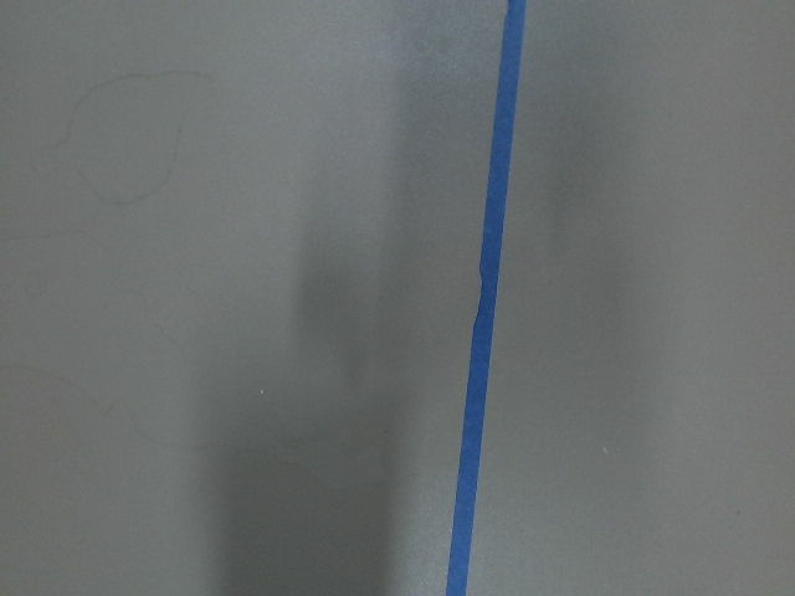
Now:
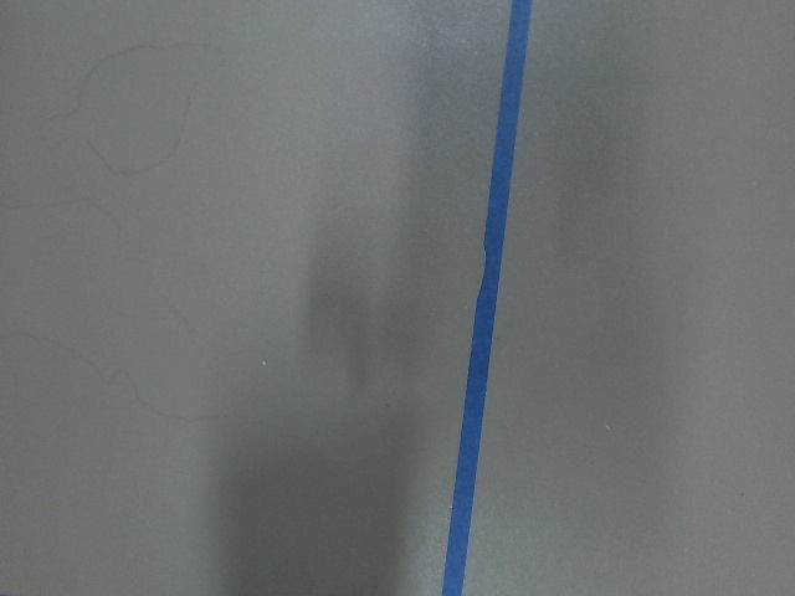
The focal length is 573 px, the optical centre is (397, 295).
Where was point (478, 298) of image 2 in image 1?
[475, 324]
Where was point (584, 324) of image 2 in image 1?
[580, 348]
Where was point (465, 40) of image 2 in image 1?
[457, 65]
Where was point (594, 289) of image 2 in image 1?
[589, 314]
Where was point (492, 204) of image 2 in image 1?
[487, 230]
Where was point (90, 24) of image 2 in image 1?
[77, 52]
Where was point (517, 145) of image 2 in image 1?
[511, 171]
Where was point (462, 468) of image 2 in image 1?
[461, 493]
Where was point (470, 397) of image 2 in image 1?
[468, 423]
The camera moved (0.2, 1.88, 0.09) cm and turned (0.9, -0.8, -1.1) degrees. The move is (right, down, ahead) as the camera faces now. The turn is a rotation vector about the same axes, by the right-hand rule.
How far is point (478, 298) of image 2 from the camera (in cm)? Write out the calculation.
Same point in image 1: (475, 324)
Lens distortion: small
Without the rotation = (475, 324) rotated by (-0.9, 0.8, 1.1) degrees = (483, 335)
Shift in y = 335 - 298 = 37 px
Pixels from centre = 335 - 295 = 40 px
Depth = (focal length * move down - pixels from centre * move ahead) / shift = (573 * 1.88 - 40 * 0.09) / 37 = (1077.24 - 3.6) / 37 = 1073.64 / 37 = 29.0 cm
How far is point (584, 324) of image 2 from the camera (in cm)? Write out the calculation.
Same point in image 1: (580, 348)
Lens distortion: small
Without the rotation = (580, 348) rotated by (-0.9, 0.8, 1.1) degrees = (588, 361)
Shift in y = 361 - 324 = 37 px
Pixels from centre = 361 - 295 = 66 px
Depth = (focal length * move down - pixels from centre * move ahead) / shift = (573 * 1.88 - 66 * 0.09) / 37 = (1077.24 - 5.94) / 37 = 1071.3 / 37 = 29.0 cm
